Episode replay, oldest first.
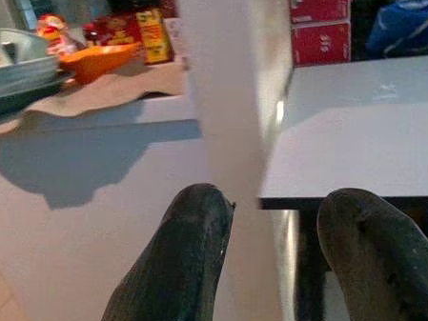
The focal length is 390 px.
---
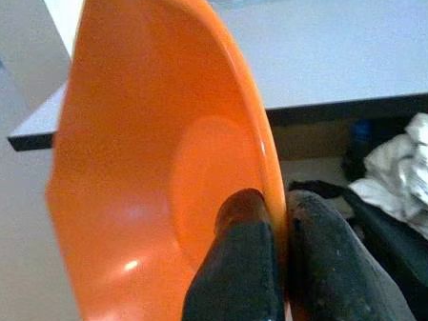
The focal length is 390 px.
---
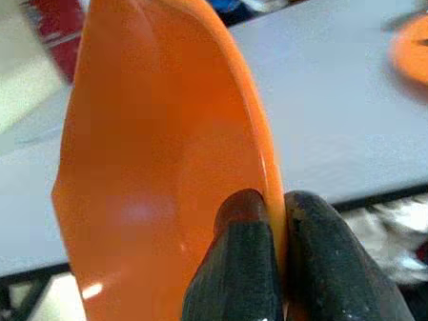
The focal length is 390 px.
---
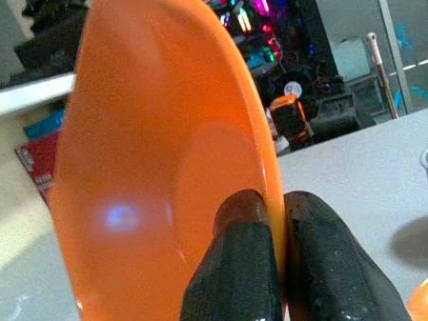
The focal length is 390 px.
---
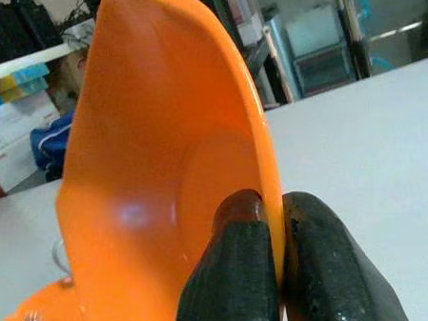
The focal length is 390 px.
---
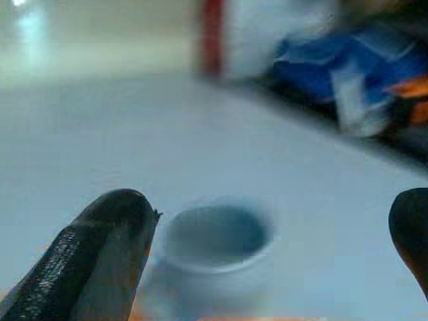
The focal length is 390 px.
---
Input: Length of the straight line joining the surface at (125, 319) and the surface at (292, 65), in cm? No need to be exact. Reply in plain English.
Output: Around 78cm, point to point.
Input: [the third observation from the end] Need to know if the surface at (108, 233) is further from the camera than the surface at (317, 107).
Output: no
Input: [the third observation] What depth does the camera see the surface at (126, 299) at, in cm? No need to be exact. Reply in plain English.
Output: 20cm.
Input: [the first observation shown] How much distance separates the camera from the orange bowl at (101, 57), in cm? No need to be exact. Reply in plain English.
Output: I'd say 73cm.
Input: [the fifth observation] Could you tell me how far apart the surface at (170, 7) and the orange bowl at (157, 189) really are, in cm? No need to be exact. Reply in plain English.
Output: It comes to 12cm.
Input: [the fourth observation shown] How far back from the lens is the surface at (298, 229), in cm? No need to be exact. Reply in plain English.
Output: The surface at (298, 229) sits about 7cm away.
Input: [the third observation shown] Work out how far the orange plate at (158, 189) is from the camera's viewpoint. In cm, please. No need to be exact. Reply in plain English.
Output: I'd estimate 19cm.
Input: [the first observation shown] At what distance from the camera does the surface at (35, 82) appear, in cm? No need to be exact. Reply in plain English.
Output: Depth: 65cm.
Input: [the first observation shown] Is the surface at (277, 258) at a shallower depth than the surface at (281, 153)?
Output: no
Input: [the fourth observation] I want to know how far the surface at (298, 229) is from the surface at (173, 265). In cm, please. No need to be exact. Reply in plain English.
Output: I'd say 13cm.
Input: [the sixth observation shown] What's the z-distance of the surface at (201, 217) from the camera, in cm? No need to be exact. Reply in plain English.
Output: I'd say 32cm.
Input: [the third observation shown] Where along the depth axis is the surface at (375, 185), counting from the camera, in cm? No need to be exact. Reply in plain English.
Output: Close to 24cm.
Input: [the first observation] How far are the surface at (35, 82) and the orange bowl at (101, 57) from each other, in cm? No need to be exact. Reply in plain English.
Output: Estimated: 13cm.
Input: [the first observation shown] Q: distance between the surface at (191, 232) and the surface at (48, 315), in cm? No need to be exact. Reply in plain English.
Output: My estimate is 92cm.
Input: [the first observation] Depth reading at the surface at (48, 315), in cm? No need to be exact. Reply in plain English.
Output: Roughly 85cm.
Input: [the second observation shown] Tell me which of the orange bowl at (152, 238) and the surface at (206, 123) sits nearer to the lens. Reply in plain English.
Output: I'd say the surface at (206, 123).
